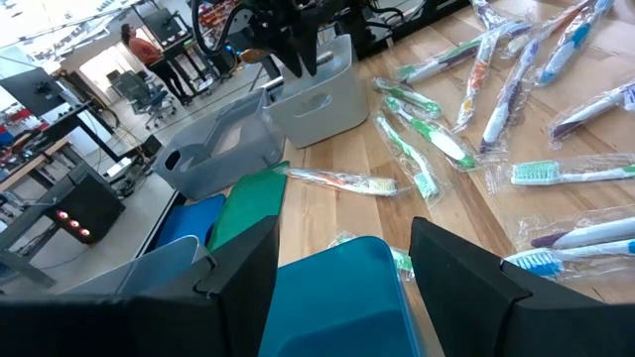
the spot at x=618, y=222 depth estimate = 19.8cm
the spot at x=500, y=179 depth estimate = 27.2cm
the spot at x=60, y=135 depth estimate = 341.3cm
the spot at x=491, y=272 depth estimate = 6.9cm
